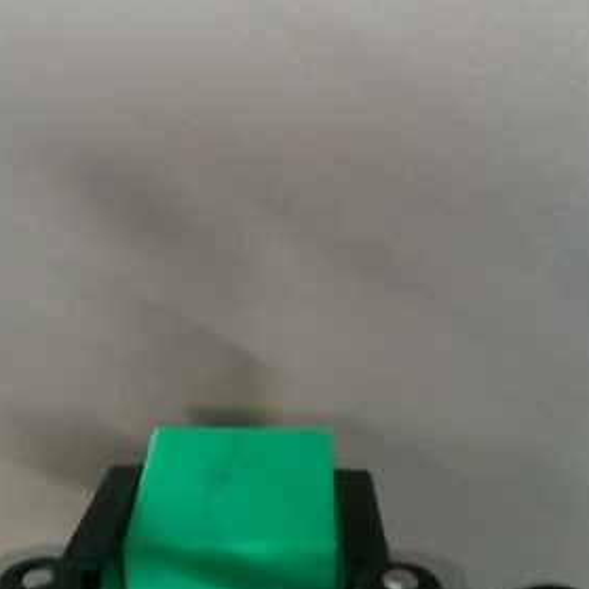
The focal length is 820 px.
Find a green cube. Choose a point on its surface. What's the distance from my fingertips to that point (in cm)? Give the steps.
Where the fingertips would meet: at (237, 550), depth ≈ 16.4 cm
Green cube: at (233, 537), depth ≈ 12.8 cm
Ahead = object depth − fingertip depth = 12.8 − 16.4 = -3.6 cm
Right of the fingertips ≈ 0.2 cm
Down from the fingertips ≈ -1.6 cm
Distance = √(ahead² + right² + down²) = √((-3.6)² + 0.2² + (-1.6)²) = 3.9 cm
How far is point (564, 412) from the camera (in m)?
0.172
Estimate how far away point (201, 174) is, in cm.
16.0
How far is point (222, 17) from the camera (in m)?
0.151
